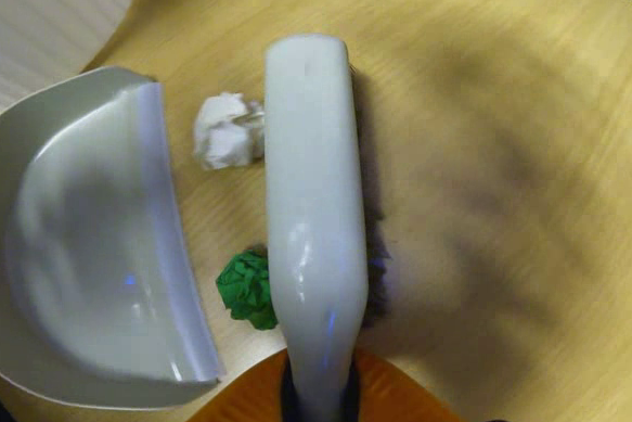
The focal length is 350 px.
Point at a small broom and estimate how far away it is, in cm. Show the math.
Location: (313, 179)
Edge pixels: (271, 298), (367, 293)
Size in pixels = sqrt((367 - 271)^2 + (298 - 293)^2) = 96 px
Real size ≈ 3.0 cm
Depth = focal length * real size / size in pixels = 350 * 3.0 / 96 = 10.9 cm
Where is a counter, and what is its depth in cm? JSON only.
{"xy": [565, 157], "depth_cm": 14.7}
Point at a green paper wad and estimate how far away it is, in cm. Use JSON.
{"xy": [246, 289], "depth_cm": 14.9}
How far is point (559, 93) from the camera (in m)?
0.15
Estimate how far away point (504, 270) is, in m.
0.15
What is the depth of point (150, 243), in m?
0.17
